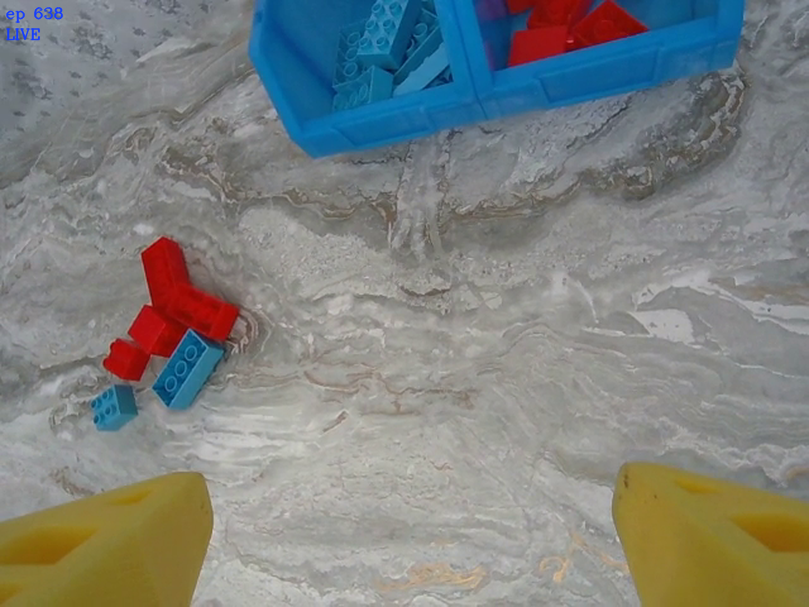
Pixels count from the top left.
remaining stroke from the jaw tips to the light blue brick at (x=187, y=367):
291 mm
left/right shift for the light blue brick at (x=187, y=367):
left: 188 mm
